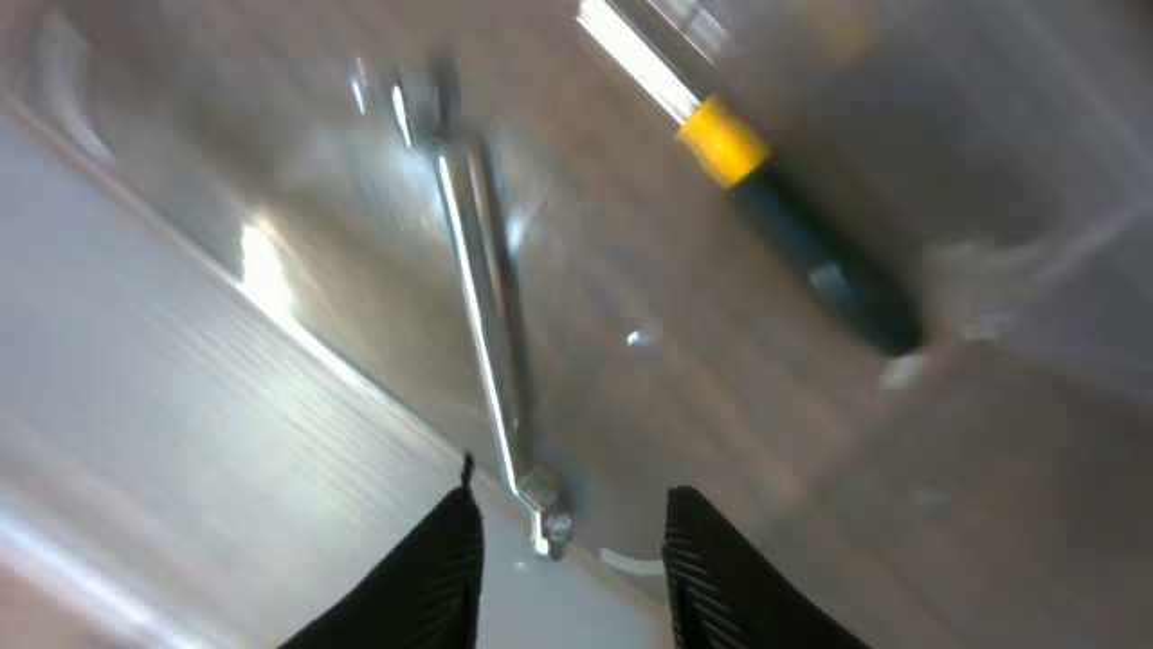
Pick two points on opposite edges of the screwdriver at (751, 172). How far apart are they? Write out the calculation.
Real size ≈ 1.8 cm
Edge pixels: (729, 194), (771, 154)
Size in pixels = √((771 − 729)² + (194 − 154)²) = 58 px
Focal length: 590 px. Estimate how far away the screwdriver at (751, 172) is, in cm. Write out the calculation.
Depth = focal length × real size / size in pixels = 590 × 1.8 / 58 = 18.3 cm
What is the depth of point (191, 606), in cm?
23.4
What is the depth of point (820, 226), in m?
0.185
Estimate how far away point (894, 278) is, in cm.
19.2
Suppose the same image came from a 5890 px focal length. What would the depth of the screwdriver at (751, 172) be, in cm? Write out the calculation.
Depth = focal length × real size / size in pixels = 5890 × 1.8 / 58 = 182.8 cm
